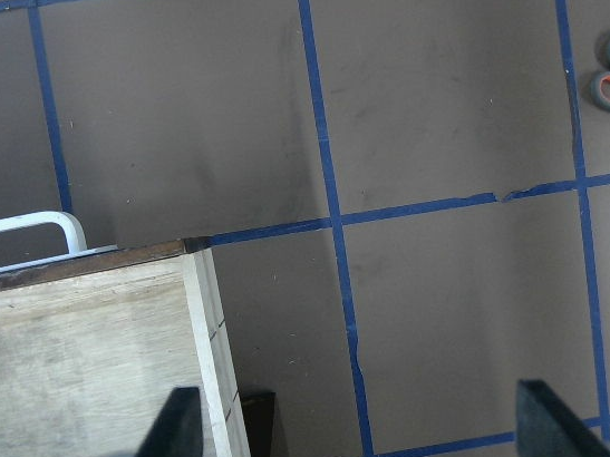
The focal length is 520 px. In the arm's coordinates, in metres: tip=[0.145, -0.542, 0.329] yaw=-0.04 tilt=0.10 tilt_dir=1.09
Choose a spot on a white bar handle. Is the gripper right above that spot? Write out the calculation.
White bar handle: pixel (73, 230)
Where the gripper would land: (317, 264)
Gap right in the image ≈ -0.164 m
Gap up in the image ≈ 0.044 m
Image right, in the arm's axes = (cos(yaw), sin(yaw)) = (cos(-0.04), sin(-0.04)) = (0.999, -0.040)
Image up, in the arm's axes = (-sin(yaw), cos(yaw)) = (0.040, 0.999)
Move = gap right · image right + gap up · image up = -0.164 · (0.999, -0.040) + 0.044 · (0.040, 0.999) = (-0.162, 0.051) m
New position = tip + move = (0.145, -0.542) + (-0.162, 0.051) = (-0.017, -0.491) m
Distance to move = √((-0.162)² + 0.051²) = 0.170 m
Lined up (within 0.02 m)? 0.170 ≥ 0.02, so no
